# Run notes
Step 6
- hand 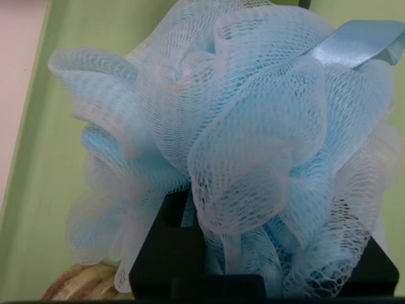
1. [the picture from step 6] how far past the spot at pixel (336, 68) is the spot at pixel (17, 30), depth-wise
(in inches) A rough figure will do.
5
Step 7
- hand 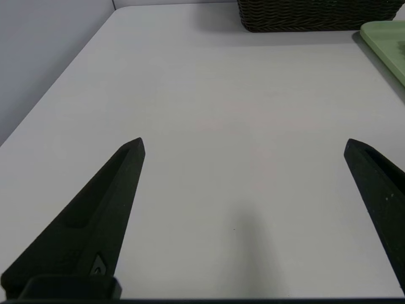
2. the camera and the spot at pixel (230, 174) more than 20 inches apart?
no
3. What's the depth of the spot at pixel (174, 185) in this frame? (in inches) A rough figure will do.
9
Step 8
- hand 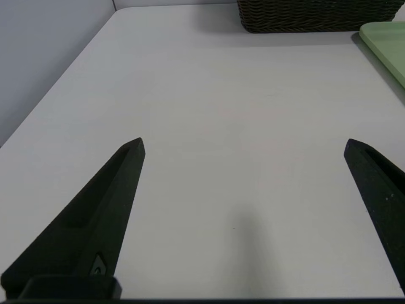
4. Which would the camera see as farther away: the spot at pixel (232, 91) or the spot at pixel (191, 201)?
spot at pixel (232, 91)
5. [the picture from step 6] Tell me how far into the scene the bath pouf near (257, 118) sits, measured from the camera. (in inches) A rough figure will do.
3
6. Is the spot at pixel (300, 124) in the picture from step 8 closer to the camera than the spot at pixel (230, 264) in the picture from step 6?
no
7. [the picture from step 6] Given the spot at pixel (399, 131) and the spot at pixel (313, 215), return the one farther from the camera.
spot at pixel (399, 131)
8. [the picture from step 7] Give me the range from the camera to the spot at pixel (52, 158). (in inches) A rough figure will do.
10
